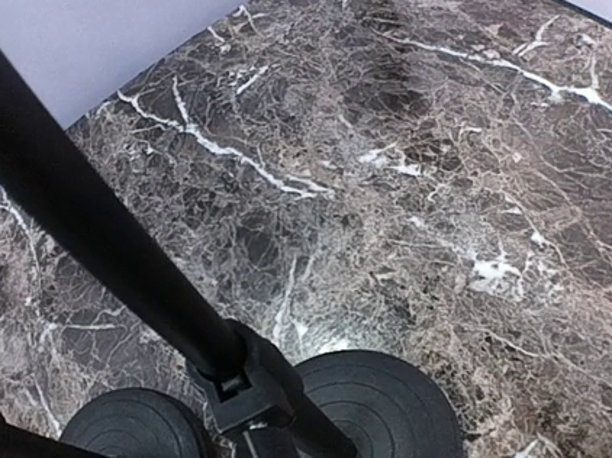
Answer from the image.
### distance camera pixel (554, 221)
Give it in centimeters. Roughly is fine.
27 centimeters

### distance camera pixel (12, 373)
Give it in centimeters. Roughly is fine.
32 centimeters

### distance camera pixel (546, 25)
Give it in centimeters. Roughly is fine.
36 centimeters

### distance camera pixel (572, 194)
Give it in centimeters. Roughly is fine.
27 centimeters

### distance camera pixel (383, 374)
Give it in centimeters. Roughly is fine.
23 centimeters

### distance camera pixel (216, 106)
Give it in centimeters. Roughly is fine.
41 centimeters

